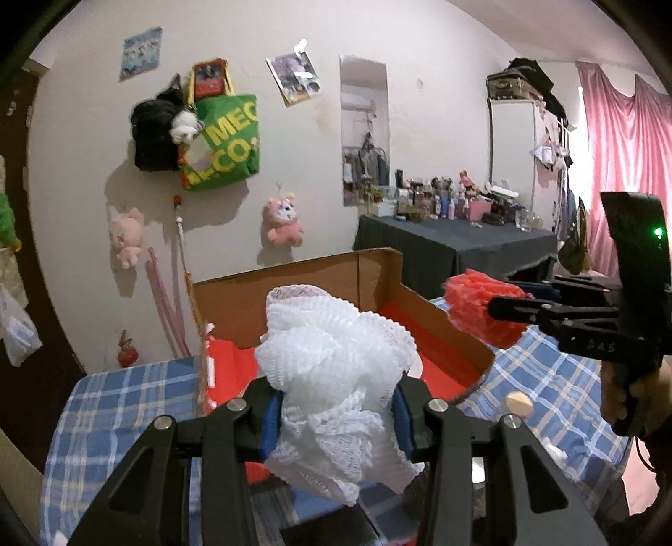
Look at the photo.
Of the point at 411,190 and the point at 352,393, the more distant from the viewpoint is the point at 411,190.
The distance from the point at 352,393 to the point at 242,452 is 4.5 cm.
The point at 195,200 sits 99.1 cm from the camera.
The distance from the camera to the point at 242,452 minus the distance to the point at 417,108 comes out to -116.8 cm.
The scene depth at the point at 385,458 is 8.8 cm.
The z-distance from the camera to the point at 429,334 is 41.4 cm.
